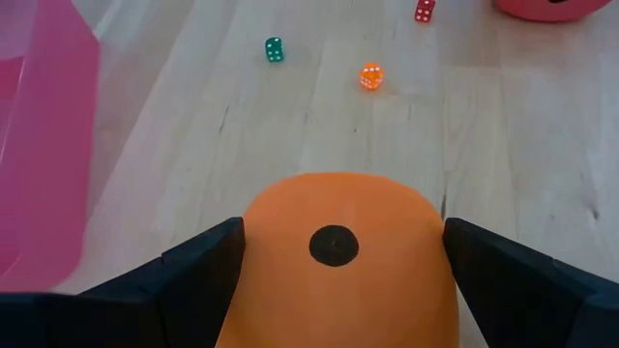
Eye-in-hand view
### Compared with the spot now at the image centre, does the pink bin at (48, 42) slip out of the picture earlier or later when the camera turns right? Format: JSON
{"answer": "earlier"}

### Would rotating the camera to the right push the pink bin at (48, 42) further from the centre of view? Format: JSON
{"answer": "yes"}

